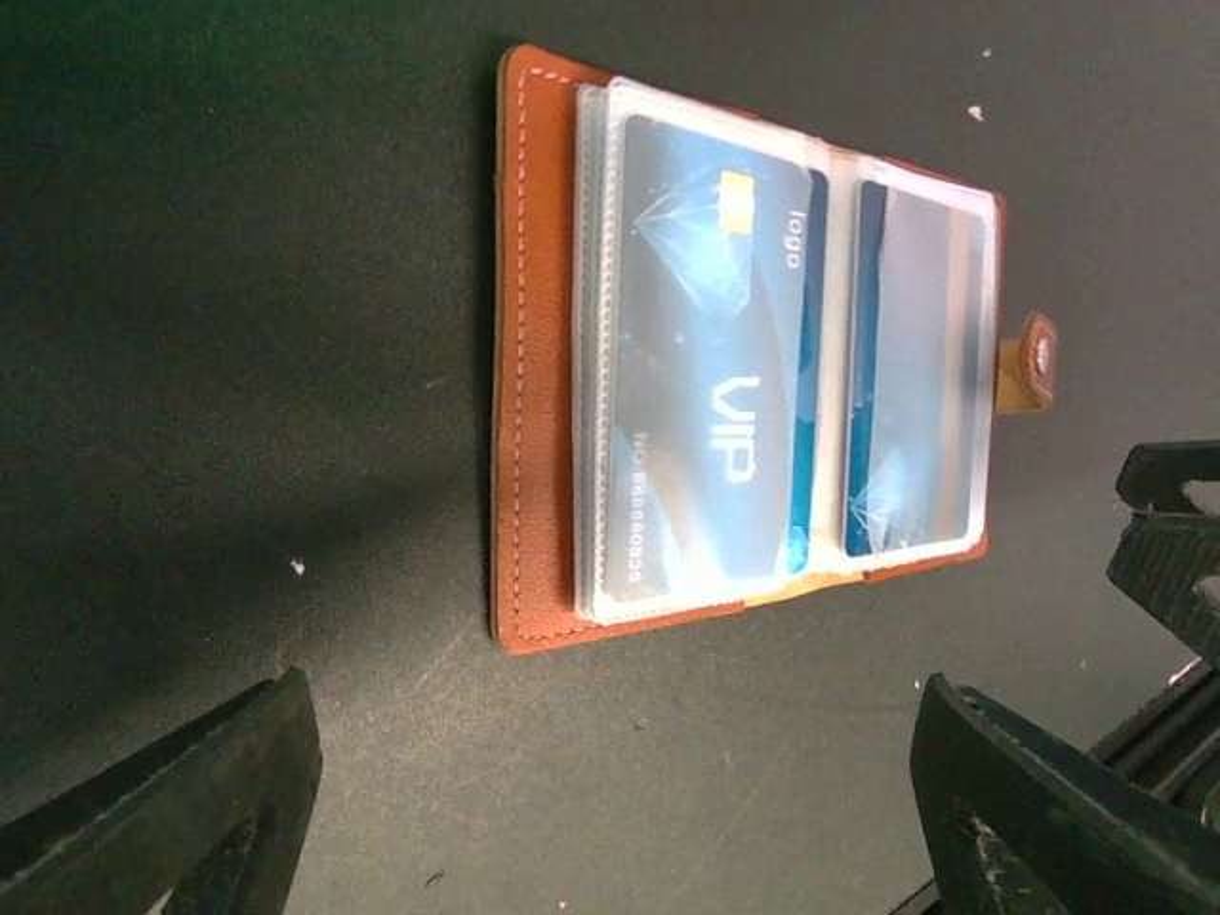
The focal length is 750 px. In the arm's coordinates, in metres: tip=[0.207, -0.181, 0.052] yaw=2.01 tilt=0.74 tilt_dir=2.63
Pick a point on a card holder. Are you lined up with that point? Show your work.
Card holder: pixel (536, 570)
Going straight down, the gripper lands at: (467, 641)
Error right in the picture ≈ 0.011 m
Error up in the picture ≈ 0.012 m
Picture right, in the arm's axes = (cos(yaw), sin(yaw)) = (cos(2.01), sin(2.01)) = (-0.425, 0.905)
Picture up, in the arm's axes = (-sin(yaw), cos(yaw)) = (-0.905, -0.425)
Move = error right × picture right + error up × picture up = 0.011 × (-0.425, 0.905) + 0.012 × (-0.905, -0.425) = (-0.016, 0.005) m
Target = tip + move = (0.207, -0.181) + (-0.016, 0.005) = (0.191, -0.176) m
Distance to move = √((-0.016)² + 0.005²) = 0.017 m
Lined up (within 0.02 m)? 0.017 < 0.02, so yes
